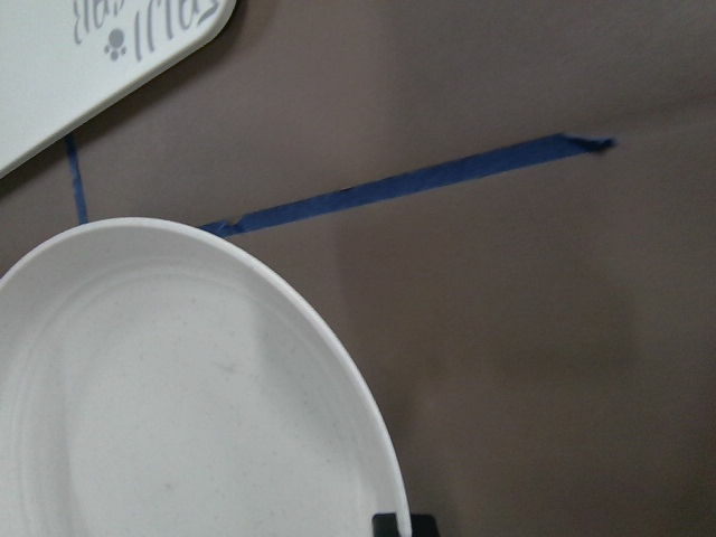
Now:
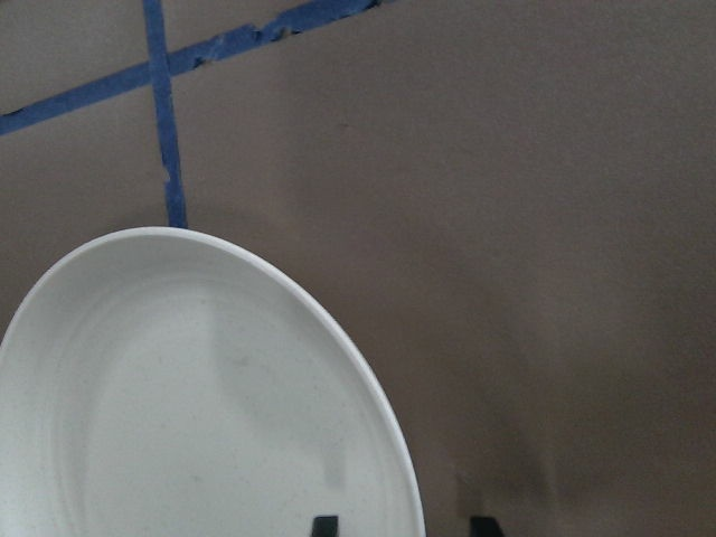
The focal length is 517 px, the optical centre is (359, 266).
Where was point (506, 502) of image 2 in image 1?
out of view
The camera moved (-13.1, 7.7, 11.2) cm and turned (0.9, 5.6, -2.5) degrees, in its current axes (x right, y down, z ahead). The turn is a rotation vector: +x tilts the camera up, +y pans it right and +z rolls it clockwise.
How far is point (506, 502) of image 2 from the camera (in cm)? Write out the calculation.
Same point in image 1: out of view, so can't triangulate
Depth by eye: about 16.8 cm
